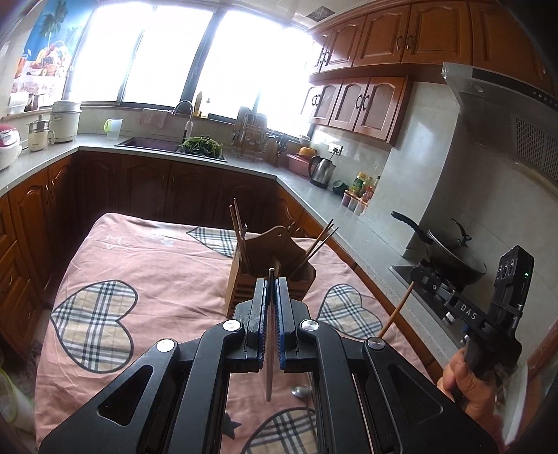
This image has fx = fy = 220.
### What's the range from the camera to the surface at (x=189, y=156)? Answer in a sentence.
I'd estimate 1.26 m.

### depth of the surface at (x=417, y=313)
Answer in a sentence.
It's roughly 0.48 m from the lens.

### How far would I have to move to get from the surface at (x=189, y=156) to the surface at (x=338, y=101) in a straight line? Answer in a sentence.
It's about 1.10 m.

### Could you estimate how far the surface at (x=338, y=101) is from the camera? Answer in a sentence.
The depth is 1.29 m.

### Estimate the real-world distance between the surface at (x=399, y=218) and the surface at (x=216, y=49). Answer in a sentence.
My estimate is 2.05 m.

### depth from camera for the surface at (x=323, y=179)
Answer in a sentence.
It's roughly 1.58 m from the lens.

